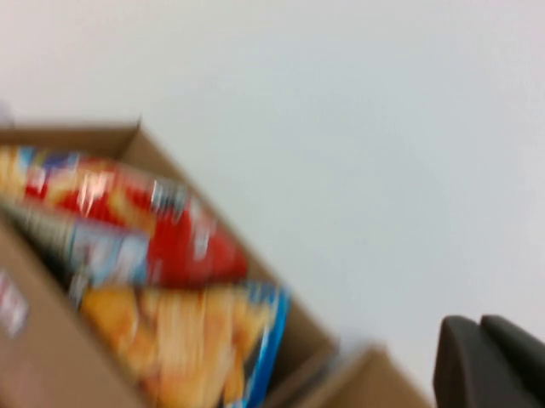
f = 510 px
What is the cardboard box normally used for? A cardboard box is normally used for storing or carrying things.
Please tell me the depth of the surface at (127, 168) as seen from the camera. 50.4 cm.
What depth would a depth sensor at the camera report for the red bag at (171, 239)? 40.7 cm.
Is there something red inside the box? Yes, there is a shiny red package inside the box.
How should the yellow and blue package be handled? Grip it gently, because squeezing too hard could crush what is inside or burst the package.
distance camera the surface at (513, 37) 36.9 cm.
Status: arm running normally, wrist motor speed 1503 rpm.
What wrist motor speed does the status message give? The status message gives a wrist motor speed of 1503 rpm.
